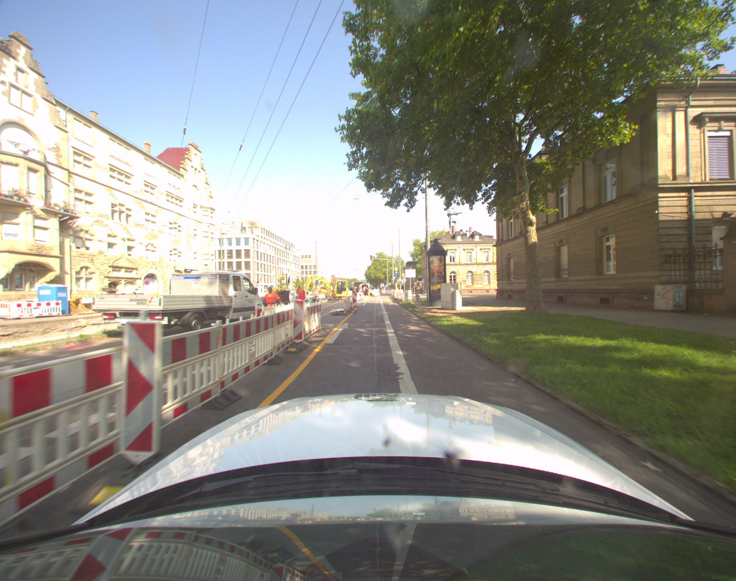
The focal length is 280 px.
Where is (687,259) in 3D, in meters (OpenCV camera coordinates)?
(13.46, -1.24, 11.80)

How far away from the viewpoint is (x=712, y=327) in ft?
24.9

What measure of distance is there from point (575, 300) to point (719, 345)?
1258 centimetres

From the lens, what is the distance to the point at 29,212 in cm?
2121

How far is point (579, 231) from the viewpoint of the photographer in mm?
16540

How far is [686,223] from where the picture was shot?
38.9 ft

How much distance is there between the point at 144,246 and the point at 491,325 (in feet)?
133

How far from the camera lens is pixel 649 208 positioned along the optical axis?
1231 centimetres

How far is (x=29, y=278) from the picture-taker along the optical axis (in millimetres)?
22139

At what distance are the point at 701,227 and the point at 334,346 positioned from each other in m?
16.4

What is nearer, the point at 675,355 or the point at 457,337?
the point at 675,355

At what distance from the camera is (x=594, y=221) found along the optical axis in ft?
50.6

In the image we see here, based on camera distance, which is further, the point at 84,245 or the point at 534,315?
the point at 84,245

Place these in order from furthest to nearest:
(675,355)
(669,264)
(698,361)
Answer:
(669,264)
(675,355)
(698,361)

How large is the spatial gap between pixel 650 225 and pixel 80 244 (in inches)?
1685

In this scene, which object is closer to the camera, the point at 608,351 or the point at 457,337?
the point at 608,351

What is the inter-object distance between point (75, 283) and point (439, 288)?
33.3 meters

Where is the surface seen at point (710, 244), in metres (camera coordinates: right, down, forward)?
(14.47, -1.88, 11.82)

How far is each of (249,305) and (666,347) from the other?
44.5ft

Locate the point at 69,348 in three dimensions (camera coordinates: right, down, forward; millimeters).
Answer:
(-7824, 1511, 7100)

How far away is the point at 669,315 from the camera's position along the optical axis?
10294mm

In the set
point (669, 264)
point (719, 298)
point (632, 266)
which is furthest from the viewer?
point (632, 266)

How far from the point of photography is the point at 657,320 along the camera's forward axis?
9.30 metres
